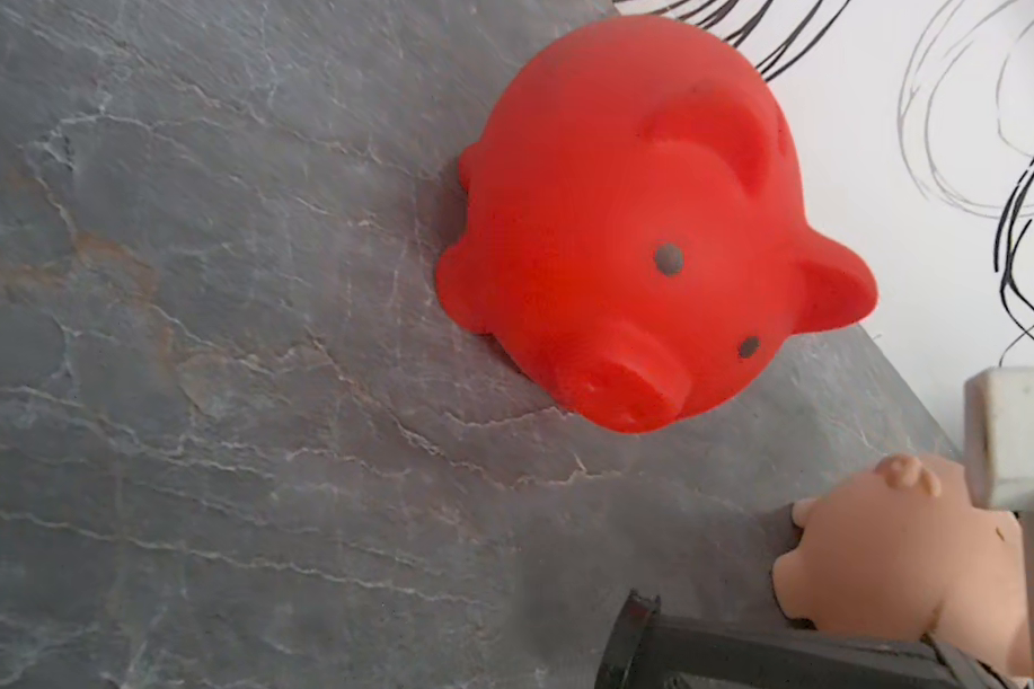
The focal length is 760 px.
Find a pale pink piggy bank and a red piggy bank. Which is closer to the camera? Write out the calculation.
Pale pink piggy bank: pixel (904, 566), depth: about 31.4 cm
Red piggy bank: pixel (642, 265), depth: about 18.7 cm
Depths: 18.7 < 31.4
Closer to the camera: red piggy bank
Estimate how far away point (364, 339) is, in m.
0.21
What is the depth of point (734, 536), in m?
0.34
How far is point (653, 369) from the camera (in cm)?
19.9
